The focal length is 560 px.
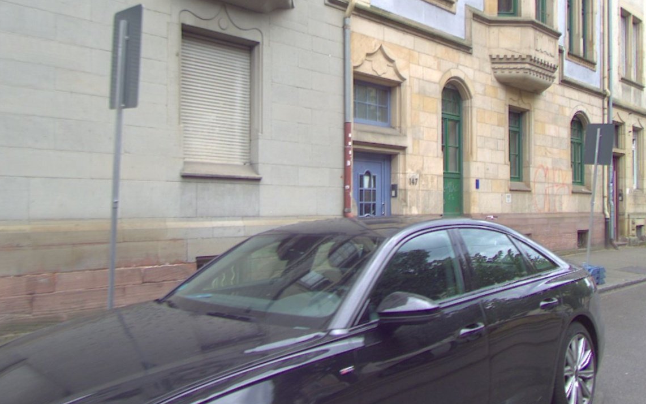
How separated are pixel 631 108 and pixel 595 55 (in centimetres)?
306

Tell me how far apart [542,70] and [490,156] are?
2.52m

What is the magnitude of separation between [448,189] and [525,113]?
383 centimetres

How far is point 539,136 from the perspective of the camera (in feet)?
49.0

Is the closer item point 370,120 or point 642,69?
point 370,120

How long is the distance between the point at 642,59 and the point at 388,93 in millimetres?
14050

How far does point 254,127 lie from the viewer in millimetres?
8226

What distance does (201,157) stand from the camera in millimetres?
7706

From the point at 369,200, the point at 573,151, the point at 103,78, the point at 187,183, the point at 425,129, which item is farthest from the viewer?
the point at 573,151

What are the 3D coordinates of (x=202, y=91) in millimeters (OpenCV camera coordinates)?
(-1693, -1480, 7709)

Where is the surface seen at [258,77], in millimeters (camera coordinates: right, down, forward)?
(-966, -1761, 8217)

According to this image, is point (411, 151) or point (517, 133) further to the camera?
point (517, 133)

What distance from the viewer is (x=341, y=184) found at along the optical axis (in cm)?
942

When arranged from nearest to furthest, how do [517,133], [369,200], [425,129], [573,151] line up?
[369,200] → [425,129] → [517,133] → [573,151]

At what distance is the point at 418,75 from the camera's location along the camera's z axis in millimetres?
11029

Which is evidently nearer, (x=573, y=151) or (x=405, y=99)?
(x=405, y=99)

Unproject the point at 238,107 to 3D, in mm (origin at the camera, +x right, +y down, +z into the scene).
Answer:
(-1251, -1333, 8178)

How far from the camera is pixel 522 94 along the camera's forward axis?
554 inches

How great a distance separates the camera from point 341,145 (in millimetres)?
9429

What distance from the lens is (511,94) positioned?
44.8 ft

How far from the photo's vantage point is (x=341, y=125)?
371 inches

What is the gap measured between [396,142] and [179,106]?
4.60m

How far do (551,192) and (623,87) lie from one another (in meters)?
6.20
